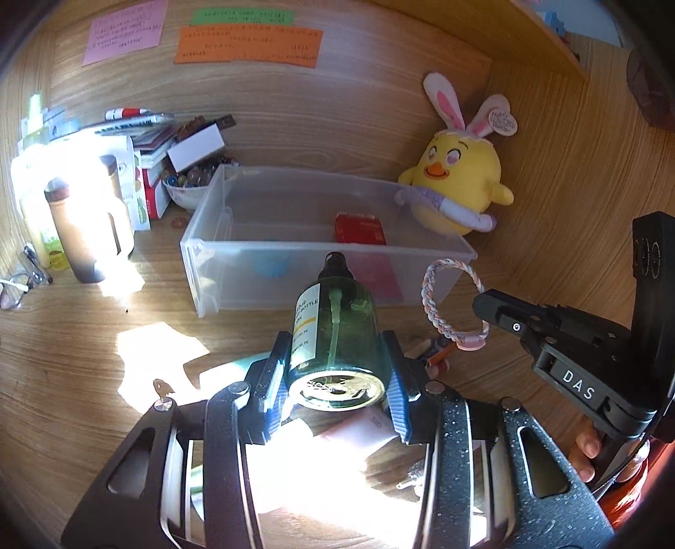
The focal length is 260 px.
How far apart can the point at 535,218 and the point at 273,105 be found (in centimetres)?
43.1

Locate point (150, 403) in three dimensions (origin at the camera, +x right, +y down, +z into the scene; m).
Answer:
(-0.133, 0.092, 0.132)

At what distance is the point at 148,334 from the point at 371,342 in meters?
0.188

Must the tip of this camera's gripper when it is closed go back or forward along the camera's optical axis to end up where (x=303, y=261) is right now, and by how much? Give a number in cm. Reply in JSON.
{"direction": "forward", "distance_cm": 5.8}

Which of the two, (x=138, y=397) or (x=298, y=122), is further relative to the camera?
(x=298, y=122)

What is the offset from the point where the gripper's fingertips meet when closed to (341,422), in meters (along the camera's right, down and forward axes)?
(0.003, 0.070, 0.031)

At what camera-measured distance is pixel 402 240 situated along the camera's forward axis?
36.5cm

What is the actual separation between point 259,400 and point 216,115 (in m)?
0.384

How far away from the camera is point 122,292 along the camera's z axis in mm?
192

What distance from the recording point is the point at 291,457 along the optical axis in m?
0.133

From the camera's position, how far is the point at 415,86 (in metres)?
0.338

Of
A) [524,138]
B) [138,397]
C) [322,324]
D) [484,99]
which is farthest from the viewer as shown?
[484,99]

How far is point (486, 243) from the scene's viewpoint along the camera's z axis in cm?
41.2

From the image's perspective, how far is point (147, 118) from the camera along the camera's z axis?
0.630 ft

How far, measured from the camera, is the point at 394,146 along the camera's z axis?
41.1 centimetres

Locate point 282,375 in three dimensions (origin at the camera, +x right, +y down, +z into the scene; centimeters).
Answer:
(-2.0, 3.7, 8.8)

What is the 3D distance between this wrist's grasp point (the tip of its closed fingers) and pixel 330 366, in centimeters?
4.3

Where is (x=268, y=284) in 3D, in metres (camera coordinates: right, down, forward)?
(-0.054, 0.008, 0.199)

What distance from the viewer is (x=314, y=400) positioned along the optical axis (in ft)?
0.338

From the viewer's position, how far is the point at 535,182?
298 mm

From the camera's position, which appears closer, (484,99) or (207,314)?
(207,314)

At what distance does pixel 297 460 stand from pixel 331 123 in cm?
42.0

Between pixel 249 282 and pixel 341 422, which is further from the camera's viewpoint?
pixel 249 282

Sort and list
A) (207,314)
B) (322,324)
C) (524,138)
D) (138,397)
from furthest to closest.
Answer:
(524,138), (207,314), (138,397), (322,324)

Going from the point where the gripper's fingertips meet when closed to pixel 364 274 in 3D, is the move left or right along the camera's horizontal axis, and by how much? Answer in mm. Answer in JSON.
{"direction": "right", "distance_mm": 22}

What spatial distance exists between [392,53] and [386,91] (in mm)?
70

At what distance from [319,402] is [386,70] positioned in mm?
438
